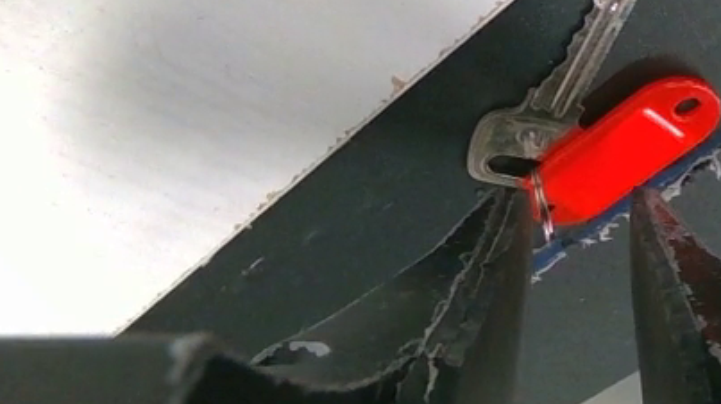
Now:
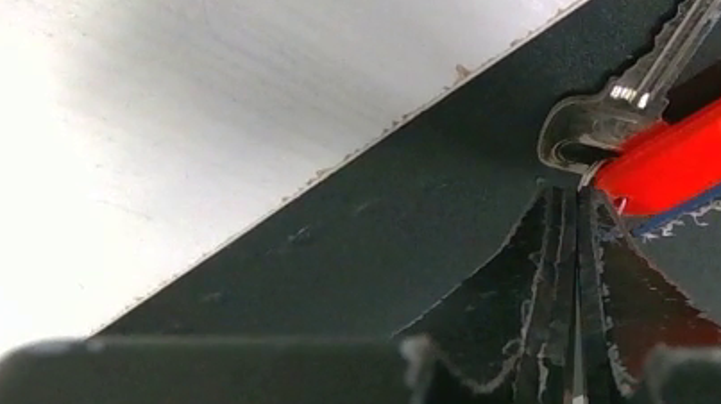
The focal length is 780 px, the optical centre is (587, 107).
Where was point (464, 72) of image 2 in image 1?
[399, 83]
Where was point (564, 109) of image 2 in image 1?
[490, 122]
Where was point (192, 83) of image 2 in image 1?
[144, 110]
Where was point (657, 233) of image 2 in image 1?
[595, 238]
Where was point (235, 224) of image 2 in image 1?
[188, 257]
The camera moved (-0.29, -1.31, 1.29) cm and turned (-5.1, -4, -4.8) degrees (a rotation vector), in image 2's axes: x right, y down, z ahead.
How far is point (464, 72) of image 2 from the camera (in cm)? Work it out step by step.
Same point in image 1: (399, 83)
Lens distortion: small
Corrected for the turn = (399, 83) rotated by (5.1, 4, 4.8) degrees = (460, 1)
Shift in y = 1 - 72 = -71 px
Pixels from centre = 1 - 107 = -106 px
Depth = (focal length * move down - pixels from centre * move ahead) / shift = (780 * (-1.31) - (-106) * 1.29) / (-71) = (-1021.8 - (-136.74)) / (-71) = -885.06 / (-71) = 12.5 cm
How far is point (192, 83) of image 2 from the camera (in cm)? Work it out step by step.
Same point in image 1: (144, 110)
Lens distortion: small
Corrected for the turn = (144, 110) rotated by (5.1, 4, 4.8) degrees = (215, 8)
Shift in y = 8 - 83 = -75 px
Pixels from centre = 8 - 107 = -99 px
Depth = (focal length * move down - pixels from centre * move ahead) / shift = (780 * (-1.31) - (-99) * 1.29) / (-75) = (-1021.8 - (-127.71)) / (-75) = -894.09 / (-75) = 11.9 cm
